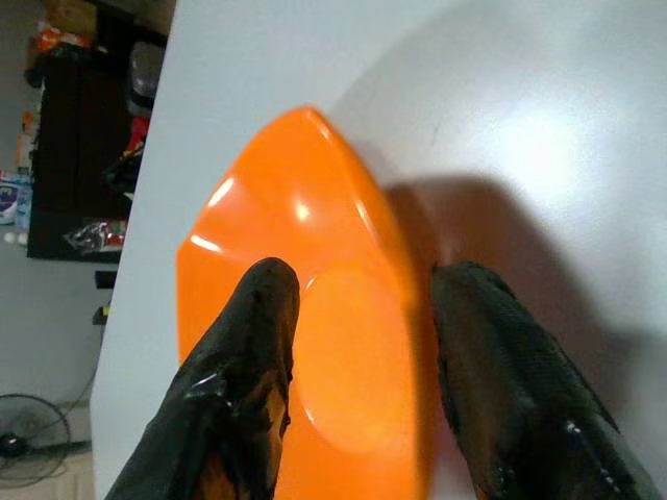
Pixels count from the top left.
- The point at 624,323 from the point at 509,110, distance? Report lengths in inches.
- Just about 3 in.
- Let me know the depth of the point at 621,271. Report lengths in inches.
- Roughly 4 in from the viewpoint.
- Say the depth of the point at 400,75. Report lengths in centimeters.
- It's about 19 cm away.
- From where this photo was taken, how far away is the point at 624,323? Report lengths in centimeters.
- 11 cm, roughly.
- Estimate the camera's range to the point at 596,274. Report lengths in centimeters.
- Roughly 11 cm.
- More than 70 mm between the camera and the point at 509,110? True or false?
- True
